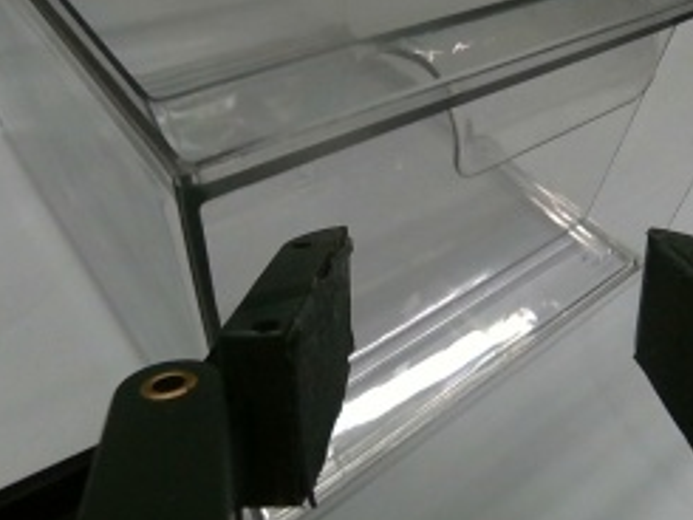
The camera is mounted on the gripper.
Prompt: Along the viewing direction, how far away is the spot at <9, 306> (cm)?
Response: 19.7cm.

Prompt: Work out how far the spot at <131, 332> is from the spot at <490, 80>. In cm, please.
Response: 13.7cm.

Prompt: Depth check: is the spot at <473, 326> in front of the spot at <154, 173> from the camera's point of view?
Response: No.

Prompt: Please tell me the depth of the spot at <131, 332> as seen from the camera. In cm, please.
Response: 18.5cm.

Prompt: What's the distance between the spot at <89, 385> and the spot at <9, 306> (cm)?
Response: 4.0cm.

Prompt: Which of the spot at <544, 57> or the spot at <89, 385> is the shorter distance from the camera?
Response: The spot at <544, 57>.

